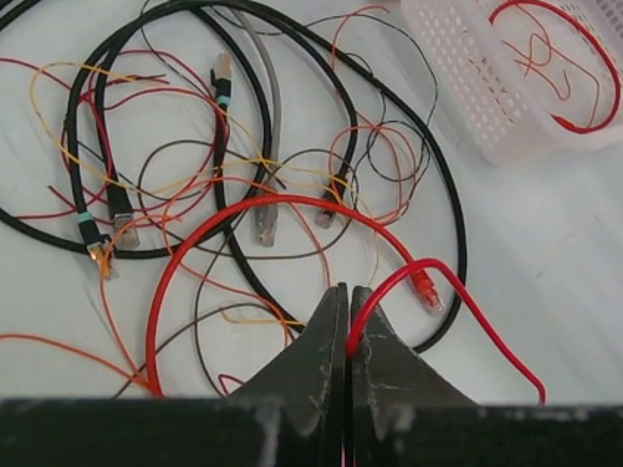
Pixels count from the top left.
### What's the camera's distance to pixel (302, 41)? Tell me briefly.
Looks like 0.476 m.

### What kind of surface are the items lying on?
A plain, pale surface

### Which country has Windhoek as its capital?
Namibia

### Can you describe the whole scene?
A tangle of black, grey and red cables lies with many thin, loose wires on a light surface. A dark gripper reaches in from the bottom with a red wire at its tip, and a perforated basket holding more red wire sits in the upper right.

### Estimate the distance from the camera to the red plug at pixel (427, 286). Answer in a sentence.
Its depth is about 0.430 m.

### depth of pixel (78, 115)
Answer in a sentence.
It's roughly 0.406 m from the lens.

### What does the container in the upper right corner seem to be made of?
White plastic

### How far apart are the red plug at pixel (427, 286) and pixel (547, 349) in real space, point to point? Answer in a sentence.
I get 0.120 m.

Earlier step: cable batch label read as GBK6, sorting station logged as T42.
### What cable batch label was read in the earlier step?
The cable batch label was GBK6.

